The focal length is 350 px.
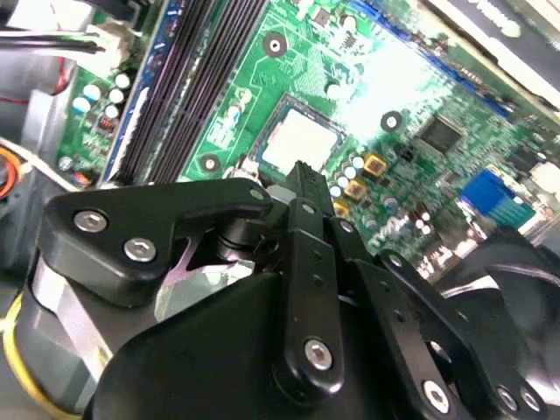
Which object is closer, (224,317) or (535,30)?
(224,317)

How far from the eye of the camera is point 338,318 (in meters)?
0.077

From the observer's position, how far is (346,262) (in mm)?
108

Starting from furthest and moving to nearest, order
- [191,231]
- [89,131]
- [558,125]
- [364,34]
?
[89,131] > [364,34] > [558,125] > [191,231]

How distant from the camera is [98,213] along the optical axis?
7.7 centimetres

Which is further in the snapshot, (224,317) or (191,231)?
(191,231)

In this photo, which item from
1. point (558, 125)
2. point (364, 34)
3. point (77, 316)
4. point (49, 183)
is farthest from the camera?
point (49, 183)

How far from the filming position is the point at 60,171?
20.4 cm

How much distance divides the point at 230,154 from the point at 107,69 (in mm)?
75

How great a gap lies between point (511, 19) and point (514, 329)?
11.8 centimetres

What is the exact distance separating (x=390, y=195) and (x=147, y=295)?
0.175 metres

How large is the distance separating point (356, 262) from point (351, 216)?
4.92 inches

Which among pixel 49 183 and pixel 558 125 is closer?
pixel 558 125

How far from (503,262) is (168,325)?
0.160 meters

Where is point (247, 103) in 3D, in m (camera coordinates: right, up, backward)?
(-0.017, 0.056, -0.187)

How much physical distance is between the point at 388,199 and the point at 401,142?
3.8 cm

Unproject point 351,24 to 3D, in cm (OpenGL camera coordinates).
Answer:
(3.3, 8.3, -15.6)

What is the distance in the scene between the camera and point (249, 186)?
4.59 inches

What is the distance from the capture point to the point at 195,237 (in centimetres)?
10.1

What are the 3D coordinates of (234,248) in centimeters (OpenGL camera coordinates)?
(-1.4, -1.3, -11.2)

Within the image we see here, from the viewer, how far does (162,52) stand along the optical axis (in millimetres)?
160

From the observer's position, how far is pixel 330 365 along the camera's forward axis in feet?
0.212

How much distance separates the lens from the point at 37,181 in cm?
22.1
